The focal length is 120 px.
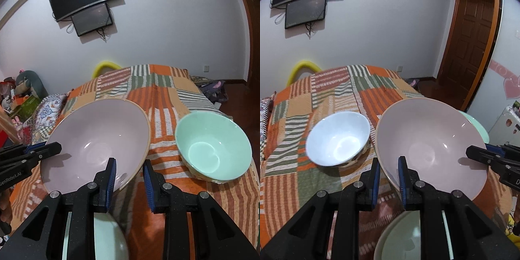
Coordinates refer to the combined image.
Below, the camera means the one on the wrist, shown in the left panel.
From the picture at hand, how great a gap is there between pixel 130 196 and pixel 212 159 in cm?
16.1

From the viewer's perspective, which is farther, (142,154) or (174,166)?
(174,166)

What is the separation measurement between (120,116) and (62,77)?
1560 millimetres

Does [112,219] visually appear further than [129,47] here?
No

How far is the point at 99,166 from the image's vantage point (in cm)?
17.5

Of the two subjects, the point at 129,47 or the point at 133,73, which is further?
the point at 129,47

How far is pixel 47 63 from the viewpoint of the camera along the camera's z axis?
1140mm

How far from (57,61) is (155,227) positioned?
5.569 ft

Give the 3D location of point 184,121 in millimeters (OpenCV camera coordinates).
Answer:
(99, -15, 209)

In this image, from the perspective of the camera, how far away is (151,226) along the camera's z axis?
13.3cm

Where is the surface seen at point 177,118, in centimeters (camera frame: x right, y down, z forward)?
(10.9, -2.6, 27.0)

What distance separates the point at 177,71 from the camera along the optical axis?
1.887 feet

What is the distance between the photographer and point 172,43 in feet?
3.576

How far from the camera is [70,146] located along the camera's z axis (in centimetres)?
18.8

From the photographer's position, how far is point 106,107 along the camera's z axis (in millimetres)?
195

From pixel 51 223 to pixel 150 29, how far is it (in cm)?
149.4

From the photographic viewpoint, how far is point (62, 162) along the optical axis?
161mm
